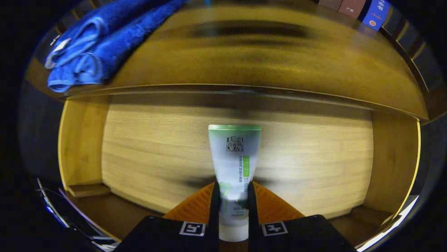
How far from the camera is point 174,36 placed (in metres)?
0.10

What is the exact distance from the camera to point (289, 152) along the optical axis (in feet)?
0.42

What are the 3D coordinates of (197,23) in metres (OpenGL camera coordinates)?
(-0.025, 0.100, -0.098)

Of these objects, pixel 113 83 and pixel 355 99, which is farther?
pixel 113 83

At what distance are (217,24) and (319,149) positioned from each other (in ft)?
0.53

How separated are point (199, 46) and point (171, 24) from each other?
61 mm

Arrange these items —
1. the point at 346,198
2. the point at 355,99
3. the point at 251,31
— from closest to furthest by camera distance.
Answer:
the point at 355,99 < the point at 251,31 < the point at 346,198

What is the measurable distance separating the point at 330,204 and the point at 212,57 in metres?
0.20

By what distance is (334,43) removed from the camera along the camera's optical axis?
0.08 m

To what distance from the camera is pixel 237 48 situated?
0.275 ft

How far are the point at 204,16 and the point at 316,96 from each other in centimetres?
12.3

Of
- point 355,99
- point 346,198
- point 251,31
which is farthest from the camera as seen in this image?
point 346,198

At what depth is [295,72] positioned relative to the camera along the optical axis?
7.6cm

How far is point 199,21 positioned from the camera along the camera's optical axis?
3.86 inches

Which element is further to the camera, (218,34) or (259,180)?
(259,180)

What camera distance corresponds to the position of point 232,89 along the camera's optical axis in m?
0.08

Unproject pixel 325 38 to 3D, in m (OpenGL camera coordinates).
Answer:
(0.083, 0.085, -0.081)

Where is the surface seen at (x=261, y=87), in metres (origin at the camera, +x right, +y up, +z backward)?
(0.020, 0.023, -0.076)

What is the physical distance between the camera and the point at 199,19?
0.10 meters

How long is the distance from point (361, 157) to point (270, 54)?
168mm

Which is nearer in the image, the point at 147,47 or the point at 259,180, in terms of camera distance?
the point at 147,47

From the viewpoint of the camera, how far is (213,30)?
9.2 cm
